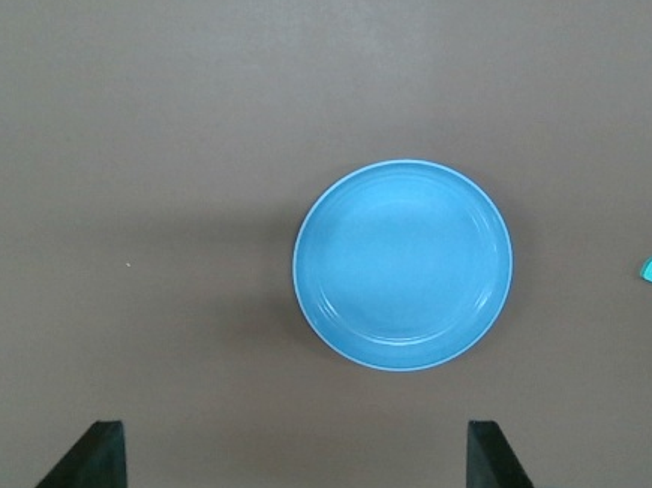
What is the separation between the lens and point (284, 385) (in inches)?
22.48

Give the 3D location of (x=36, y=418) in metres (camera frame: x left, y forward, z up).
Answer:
(0.282, 0.576, -0.170)

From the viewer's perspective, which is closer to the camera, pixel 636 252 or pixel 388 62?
pixel 388 62

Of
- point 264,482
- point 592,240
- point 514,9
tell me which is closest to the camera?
point 514,9

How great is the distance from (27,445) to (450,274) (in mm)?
444

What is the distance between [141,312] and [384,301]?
0.228m

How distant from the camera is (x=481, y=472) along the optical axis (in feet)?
0.450

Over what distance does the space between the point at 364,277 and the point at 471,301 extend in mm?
101

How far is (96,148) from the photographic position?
0.519 meters

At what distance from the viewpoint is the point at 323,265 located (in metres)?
0.534

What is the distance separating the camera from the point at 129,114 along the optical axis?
0.512 metres

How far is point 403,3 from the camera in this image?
19.43 inches

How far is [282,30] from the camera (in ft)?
1.633

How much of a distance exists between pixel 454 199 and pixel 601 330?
20.1 cm

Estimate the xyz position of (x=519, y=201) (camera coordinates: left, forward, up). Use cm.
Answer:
(-17.9, 53.4, 4.0)

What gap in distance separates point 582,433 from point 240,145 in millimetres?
441

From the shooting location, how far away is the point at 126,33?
0.496 metres

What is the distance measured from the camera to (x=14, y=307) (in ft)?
1.806

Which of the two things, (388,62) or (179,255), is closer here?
(388,62)

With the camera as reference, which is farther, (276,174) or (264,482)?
(264,482)

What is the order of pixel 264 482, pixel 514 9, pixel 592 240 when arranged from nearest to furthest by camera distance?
pixel 514 9
pixel 592 240
pixel 264 482

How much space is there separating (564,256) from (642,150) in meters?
0.120

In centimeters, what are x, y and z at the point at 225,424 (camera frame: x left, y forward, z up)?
(9.8, 57.9, -17.6)
